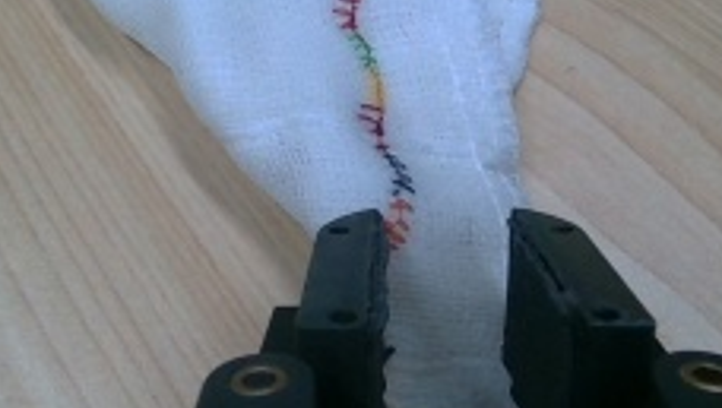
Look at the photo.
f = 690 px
measured depth of the cloth located at <353, 42> (inches): 4.9
viewer distance to the point at <292, 71> (inches): 4.7
Euclidean distance the point at <495, 191> to the cloth located at <353, 42> (inches): 1.5
distance camera to the point at <61, 30> (inches): 5.8
further back: the point at <90, 181> or the point at <495, 191>: point at <90, 181>
the point at <593, 74> distance to camera (inches): 5.6
